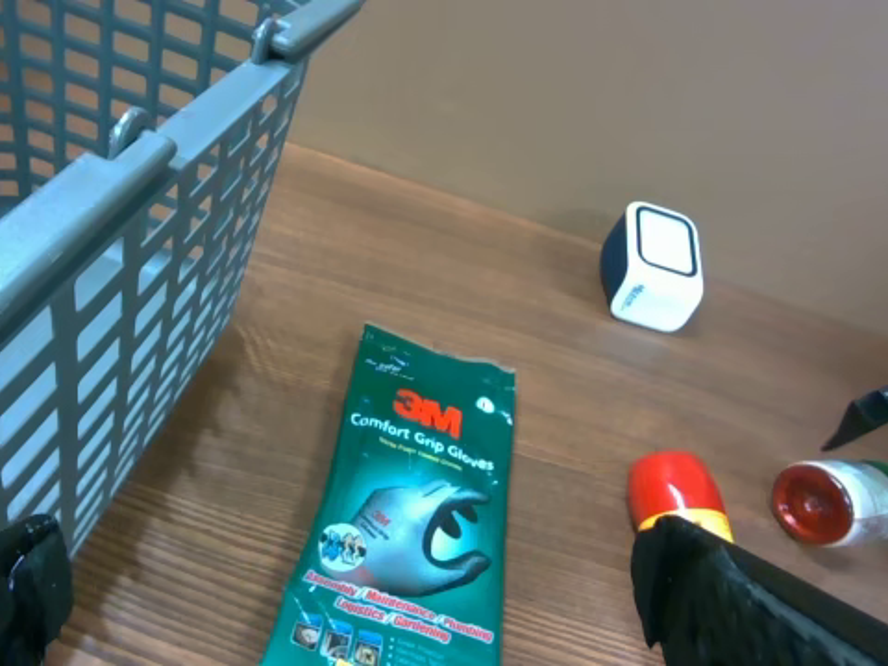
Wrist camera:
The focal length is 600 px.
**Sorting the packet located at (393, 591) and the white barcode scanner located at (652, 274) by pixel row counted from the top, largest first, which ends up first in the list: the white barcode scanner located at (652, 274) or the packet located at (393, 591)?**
the packet

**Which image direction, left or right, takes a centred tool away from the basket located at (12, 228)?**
right

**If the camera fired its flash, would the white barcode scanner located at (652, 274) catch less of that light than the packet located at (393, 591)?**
yes

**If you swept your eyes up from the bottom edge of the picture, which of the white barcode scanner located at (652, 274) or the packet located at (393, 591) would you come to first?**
the packet

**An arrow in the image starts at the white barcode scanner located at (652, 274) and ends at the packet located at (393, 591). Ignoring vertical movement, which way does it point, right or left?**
left

